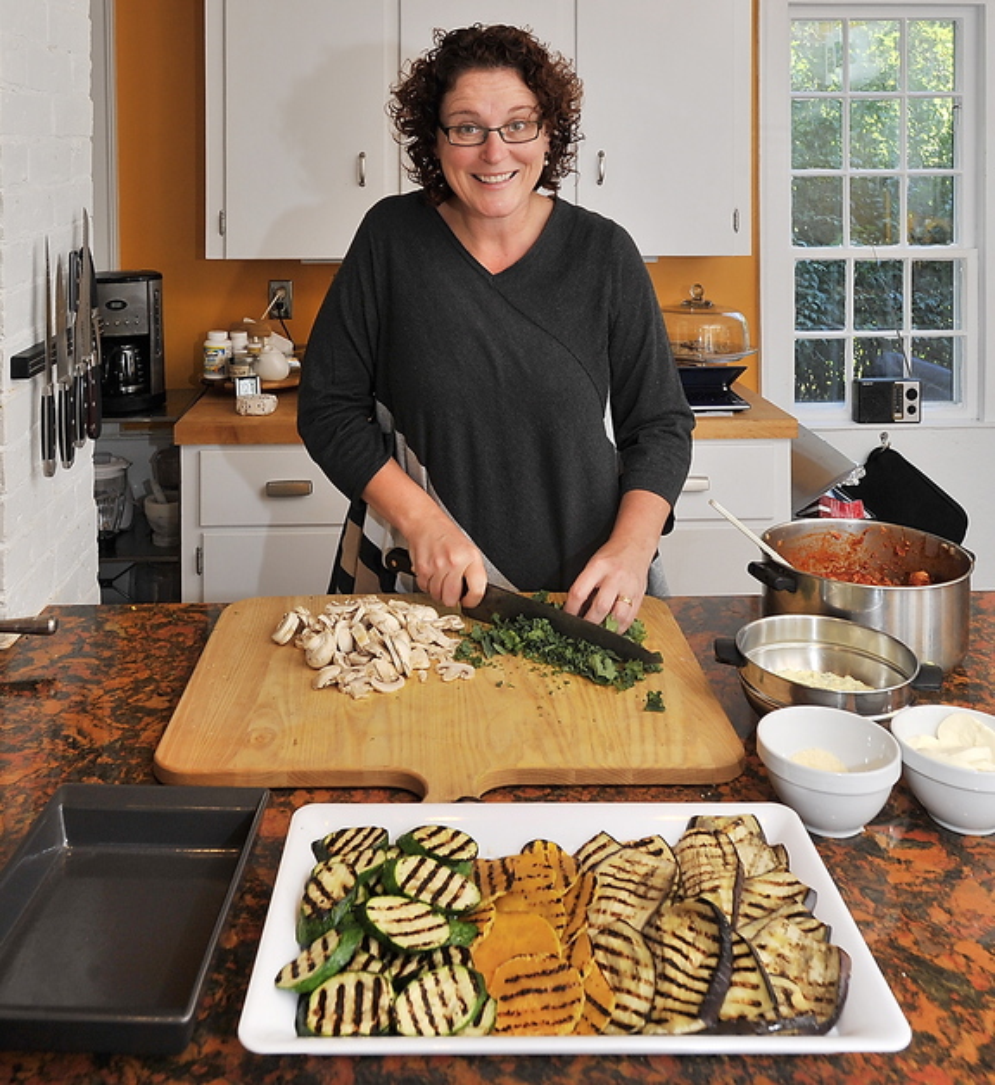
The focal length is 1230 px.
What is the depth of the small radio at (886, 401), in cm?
374.6
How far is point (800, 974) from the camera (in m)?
0.893
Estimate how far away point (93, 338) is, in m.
2.055
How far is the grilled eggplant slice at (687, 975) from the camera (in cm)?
88.3
